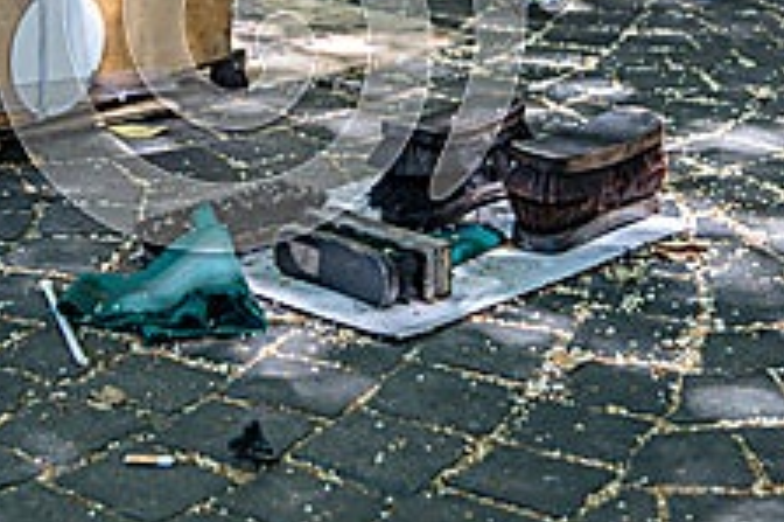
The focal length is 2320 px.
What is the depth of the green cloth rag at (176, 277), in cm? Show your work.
Edge pixels: (59, 300), (257, 300)
Actual size ≈ 27.6 cm
Apparent size = 257 − 59 = 198 px
Distance = focal length × actual size ÷ apparent size = 2320 × 27.6 ÷ 198 = 323.4 cm
